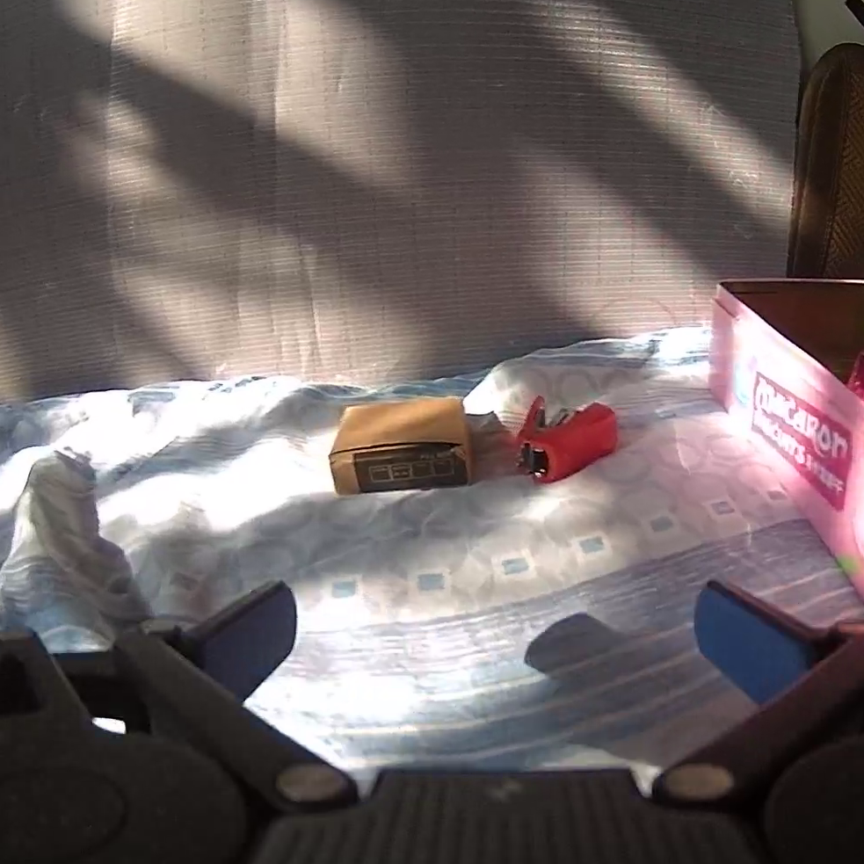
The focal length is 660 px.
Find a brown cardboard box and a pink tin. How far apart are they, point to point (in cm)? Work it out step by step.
Brown cardboard box: pixel (399, 444), depth ~ 29.8 cm
Pink tin: pixel (797, 438), depth ~ 27.8 cm
Difference in the image plane ~ 18.1 cm
Depth difference = 29.8 - 27.8 = 2.0 cm
Straight-line distance = sqrt(difference in the image plane**2 + depth difference**2) = sqrt(18.1**2 + 2.0**2) = 18.2 cm
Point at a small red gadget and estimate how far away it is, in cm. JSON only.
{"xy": [569, 442], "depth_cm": 31.4}
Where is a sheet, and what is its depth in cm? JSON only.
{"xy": [59, 534], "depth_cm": 24.5}
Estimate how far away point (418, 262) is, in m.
0.40
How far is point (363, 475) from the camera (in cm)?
29.6
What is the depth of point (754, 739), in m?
0.07
